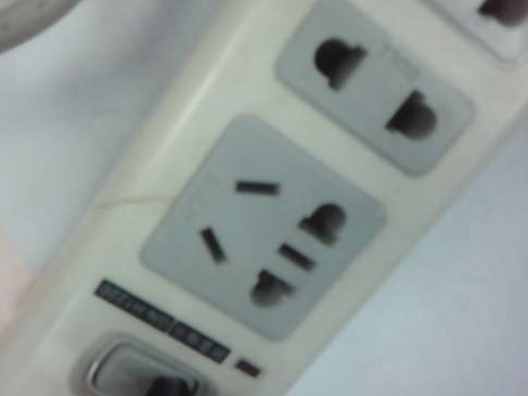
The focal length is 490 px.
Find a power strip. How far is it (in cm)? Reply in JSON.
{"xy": [372, 60], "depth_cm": 8.1}
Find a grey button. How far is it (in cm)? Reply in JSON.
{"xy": [124, 374], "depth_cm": 9.8}
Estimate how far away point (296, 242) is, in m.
0.091
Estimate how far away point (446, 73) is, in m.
0.083
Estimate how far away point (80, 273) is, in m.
0.091
